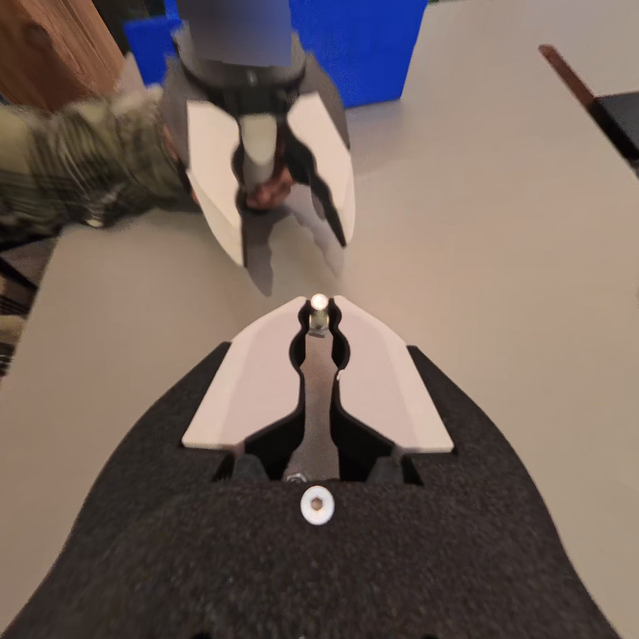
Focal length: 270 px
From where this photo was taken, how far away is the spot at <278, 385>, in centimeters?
Approx. 7.8 cm
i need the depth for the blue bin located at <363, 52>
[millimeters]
Approx. 275 mm
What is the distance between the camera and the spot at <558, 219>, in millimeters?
Approx. 243 mm
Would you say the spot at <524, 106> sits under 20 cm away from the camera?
No
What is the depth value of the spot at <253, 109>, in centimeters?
Approx. 16.9 cm
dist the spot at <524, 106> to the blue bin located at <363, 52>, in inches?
Approx. 7.7 in
